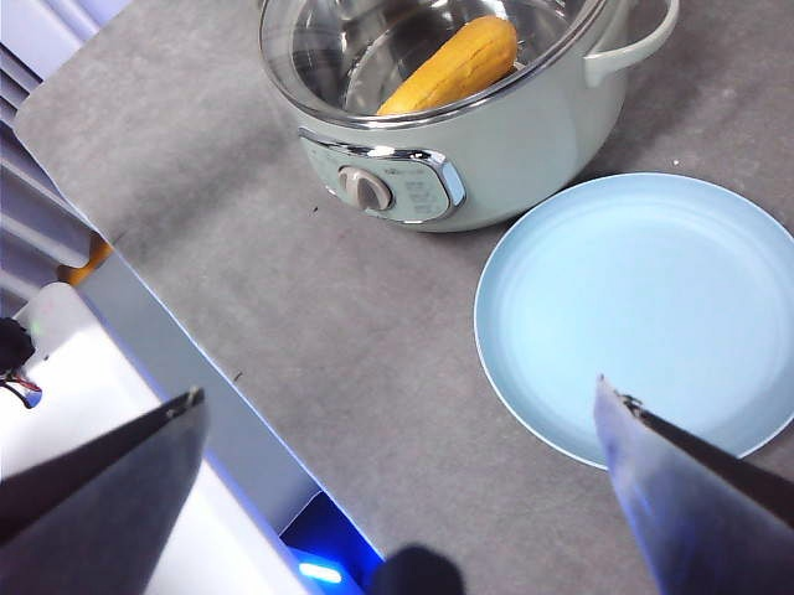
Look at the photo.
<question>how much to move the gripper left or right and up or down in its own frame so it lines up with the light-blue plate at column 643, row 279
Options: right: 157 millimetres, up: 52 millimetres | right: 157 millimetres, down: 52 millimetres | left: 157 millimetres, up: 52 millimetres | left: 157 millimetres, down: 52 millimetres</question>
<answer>right: 157 millimetres, down: 52 millimetres</answer>
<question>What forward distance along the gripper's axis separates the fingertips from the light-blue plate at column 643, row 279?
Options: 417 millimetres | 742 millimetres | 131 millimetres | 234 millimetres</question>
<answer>234 millimetres</answer>
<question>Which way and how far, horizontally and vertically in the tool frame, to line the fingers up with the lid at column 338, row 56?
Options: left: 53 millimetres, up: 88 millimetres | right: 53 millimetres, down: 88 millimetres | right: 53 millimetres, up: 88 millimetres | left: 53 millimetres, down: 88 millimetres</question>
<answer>left: 53 millimetres, up: 88 millimetres</answer>
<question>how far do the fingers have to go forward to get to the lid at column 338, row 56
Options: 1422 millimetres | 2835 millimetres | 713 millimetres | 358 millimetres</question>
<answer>358 millimetres</answer>
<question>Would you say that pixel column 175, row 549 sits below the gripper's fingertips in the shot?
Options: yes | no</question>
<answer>yes</answer>
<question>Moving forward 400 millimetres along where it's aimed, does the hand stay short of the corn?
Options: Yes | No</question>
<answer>No</answer>
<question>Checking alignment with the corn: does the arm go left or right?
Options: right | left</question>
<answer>right</answer>
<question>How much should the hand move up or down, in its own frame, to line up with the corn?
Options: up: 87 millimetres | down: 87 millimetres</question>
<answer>up: 87 millimetres</answer>
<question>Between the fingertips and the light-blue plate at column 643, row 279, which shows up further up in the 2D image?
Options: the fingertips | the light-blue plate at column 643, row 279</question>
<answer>the light-blue plate at column 643, row 279</answer>
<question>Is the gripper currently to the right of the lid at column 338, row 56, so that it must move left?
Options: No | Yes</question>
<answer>Yes</answer>
